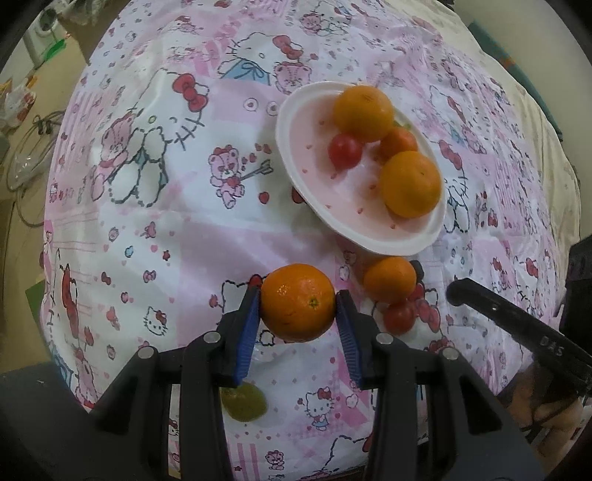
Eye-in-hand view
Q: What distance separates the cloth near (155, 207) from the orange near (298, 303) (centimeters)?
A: 12 cm
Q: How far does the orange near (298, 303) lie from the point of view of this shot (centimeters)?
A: 10 cm
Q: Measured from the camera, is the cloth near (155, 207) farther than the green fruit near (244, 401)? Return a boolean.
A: True
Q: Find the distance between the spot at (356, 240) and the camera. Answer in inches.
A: 6 in
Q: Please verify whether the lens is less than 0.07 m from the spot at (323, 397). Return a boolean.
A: False
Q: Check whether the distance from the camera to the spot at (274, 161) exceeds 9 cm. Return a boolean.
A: True
